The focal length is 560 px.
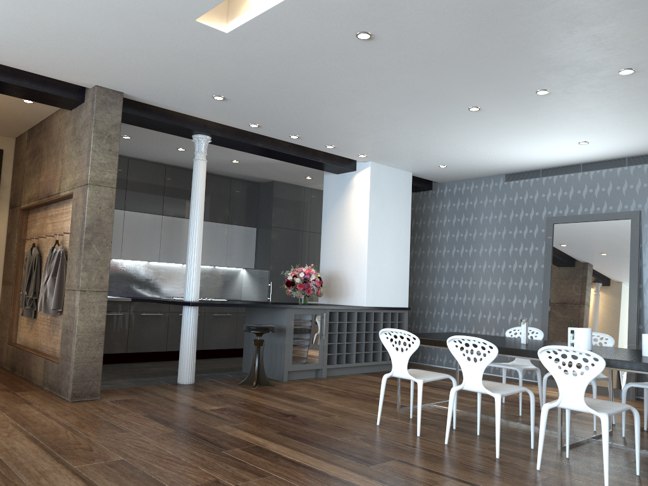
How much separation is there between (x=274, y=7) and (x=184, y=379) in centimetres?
426

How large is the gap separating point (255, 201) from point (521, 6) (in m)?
6.79

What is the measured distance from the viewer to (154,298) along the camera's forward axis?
8.48m

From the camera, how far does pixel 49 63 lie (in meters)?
4.92

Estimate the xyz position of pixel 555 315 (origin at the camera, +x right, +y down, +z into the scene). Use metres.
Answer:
(3.11, 0.97, 7.51)

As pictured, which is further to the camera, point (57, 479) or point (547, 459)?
point (547, 459)

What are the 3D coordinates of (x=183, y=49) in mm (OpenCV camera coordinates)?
(-1126, -1553, 4507)

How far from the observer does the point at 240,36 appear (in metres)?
4.22

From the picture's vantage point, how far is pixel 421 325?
932cm

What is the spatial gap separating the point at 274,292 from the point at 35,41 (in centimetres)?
584

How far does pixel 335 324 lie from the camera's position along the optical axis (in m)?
7.54

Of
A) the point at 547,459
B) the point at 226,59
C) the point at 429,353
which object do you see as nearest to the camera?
the point at 547,459

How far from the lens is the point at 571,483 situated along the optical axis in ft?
11.3

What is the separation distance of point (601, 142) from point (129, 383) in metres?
6.09

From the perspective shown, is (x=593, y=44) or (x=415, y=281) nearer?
(x=593, y=44)

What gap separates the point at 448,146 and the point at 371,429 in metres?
3.84

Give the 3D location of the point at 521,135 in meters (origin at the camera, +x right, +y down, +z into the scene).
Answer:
(2.26, -1.23, 6.44)

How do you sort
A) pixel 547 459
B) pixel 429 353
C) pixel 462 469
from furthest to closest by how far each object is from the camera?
pixel 429 353, pixel 547 459, pixel 462 469

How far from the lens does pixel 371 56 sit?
448cm

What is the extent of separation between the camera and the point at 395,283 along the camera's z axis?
8263mm

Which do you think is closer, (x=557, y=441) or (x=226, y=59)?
(x=557, y=441)

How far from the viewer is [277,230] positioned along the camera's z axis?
967cm

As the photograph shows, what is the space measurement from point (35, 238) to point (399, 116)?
177 inches
